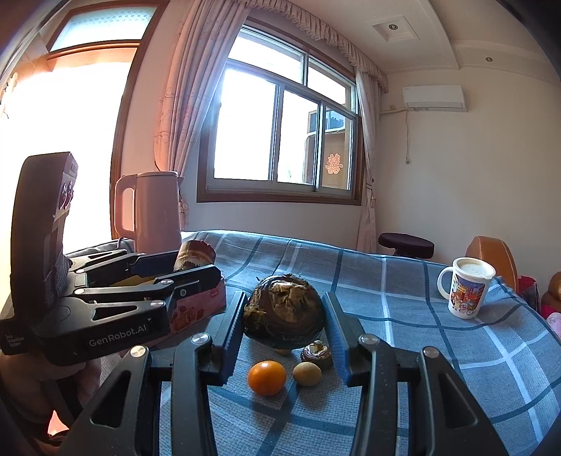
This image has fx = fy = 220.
Input: i need the depth for the small brown husked fruit @ (317, 353)
Answer in a sentence.
Output: It's 21.3 cm away.
Input: The small brown husked fruit @ (317, 353) to the dark brown bulb @ (284, 316), how far? Tell me briefly.
Output: Around 14.8 cm.
Input: Estimate the camera's range to pixel (246, 82). Tell me briefly.
Output: Around 129.9 cm.
Input: Is the cane segment @ (194, 259) nearer to the camera than the yellow-green fruit @ (306, 374), or the other way round? Tell me briefly.
Output: The cane segment, by the look of it.
Input: From the camera, how far is the dark brown bulb @ (284, 316)? Answer in a sentence.
Output: It's roughly 9.9 cm from the lens.
Input: Is it pixel (347, 70) or pixel (116, 208) that's farther from the camera? Tell me briefly.
Output: Looks like pixel (347, 70).
